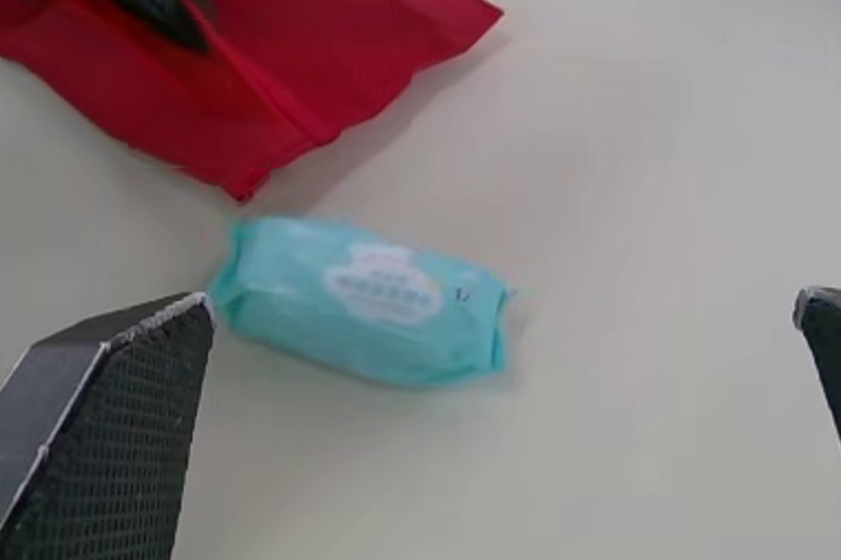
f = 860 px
Give me the longest visible dimension of the teal packet at (390, 313). In cm, please.
Answer: 9.9 cm
I'm about to grab the teal packet at (390, 313). How wide is it? In cm, please.
Answer: 4.6 cm
Estimate depth: the red pouch at (326, 25). In cm, please.
Answer: 38.7 cm
Give me the range from the camera to the teal packet at (390, 313). In cm, please.
Answer: 28.3 cm
